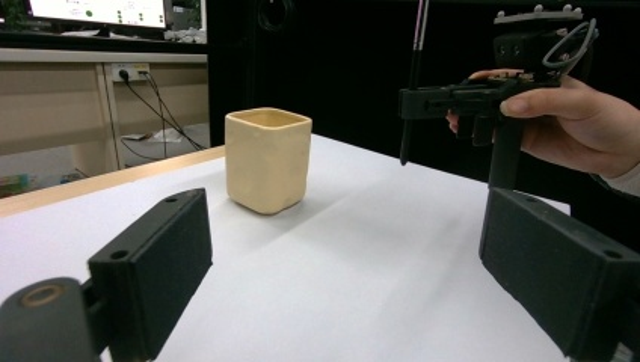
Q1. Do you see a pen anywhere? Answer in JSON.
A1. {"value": true}

